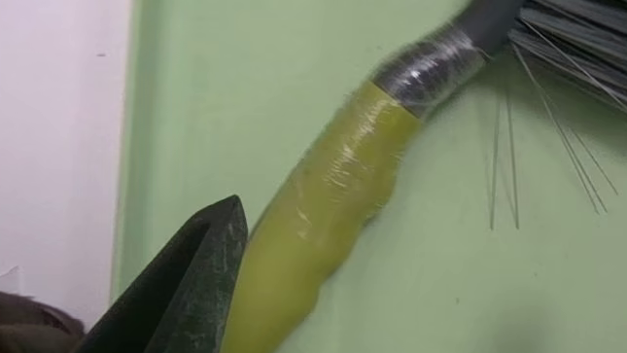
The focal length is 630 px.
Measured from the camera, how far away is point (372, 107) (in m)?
0.18

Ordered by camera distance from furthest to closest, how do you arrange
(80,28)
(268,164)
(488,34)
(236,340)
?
1. (80,28)
2. (268,164)
3. (236,340)
4. (488,34)

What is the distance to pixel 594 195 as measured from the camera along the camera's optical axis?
19.5cm

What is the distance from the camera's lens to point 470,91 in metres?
0.21

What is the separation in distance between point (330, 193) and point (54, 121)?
0.386 ft

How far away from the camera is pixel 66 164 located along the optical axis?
24.9cm

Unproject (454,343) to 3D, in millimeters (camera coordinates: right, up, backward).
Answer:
(48, -57, -205)

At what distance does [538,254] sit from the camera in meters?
0.20

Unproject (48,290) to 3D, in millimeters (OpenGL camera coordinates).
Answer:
(-95, -42, -248)

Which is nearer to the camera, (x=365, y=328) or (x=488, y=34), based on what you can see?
(x=488, y=34)

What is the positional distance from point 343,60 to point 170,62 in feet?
0.20

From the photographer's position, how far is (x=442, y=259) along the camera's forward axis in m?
0.21

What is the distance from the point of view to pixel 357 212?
192mm

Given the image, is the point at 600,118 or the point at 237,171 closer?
the point at 600,118

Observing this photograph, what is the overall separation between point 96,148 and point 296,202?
0.302ft

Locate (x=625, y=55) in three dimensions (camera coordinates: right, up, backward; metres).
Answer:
(0.086, 0.034, -0.165)

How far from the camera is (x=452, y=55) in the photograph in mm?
179

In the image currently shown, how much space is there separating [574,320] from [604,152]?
57mm

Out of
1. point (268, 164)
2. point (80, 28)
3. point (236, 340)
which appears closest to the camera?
point (236, 340)

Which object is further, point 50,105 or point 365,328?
point 50,105

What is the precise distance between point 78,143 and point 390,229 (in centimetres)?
11.8

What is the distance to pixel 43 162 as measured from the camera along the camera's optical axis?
0.825ft
